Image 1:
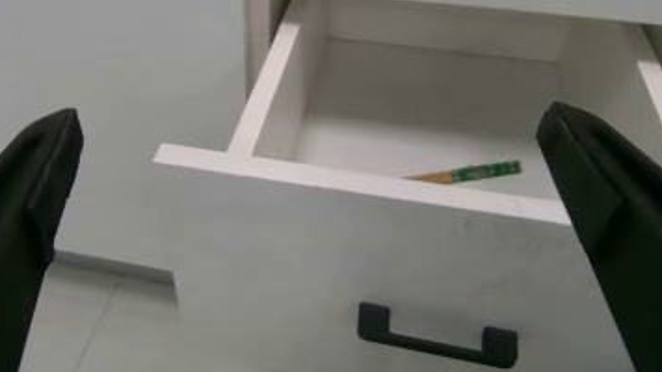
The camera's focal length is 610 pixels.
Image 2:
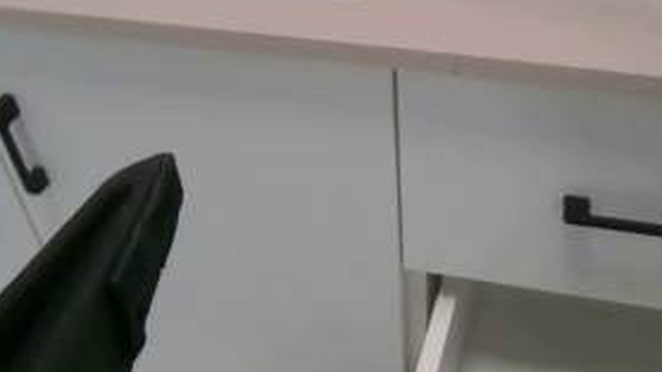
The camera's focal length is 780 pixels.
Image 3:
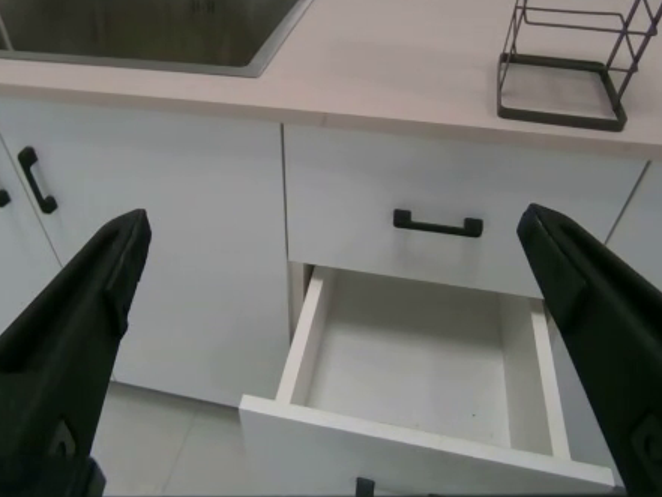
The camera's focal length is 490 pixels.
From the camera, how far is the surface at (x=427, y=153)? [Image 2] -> roughly 60.9cm
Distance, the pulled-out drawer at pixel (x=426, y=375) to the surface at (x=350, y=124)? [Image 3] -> roughly 42.1cm
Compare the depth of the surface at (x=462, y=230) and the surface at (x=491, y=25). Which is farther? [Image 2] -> the surface at (x=462, y=230)
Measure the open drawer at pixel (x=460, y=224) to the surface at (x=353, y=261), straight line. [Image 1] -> roughly 7.2cm
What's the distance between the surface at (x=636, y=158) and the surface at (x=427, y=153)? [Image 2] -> roughly 15.8cm
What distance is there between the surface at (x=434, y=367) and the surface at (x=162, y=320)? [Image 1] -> roughly 50.3cm
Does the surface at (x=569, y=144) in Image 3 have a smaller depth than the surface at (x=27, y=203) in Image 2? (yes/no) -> yes
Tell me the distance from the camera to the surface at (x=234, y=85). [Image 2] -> roughly 62.3cm
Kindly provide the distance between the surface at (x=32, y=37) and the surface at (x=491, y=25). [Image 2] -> roughly 36.1cm
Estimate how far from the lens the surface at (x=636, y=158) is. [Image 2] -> roughly 55.4cm
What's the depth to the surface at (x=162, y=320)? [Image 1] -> roughly 84.2cm
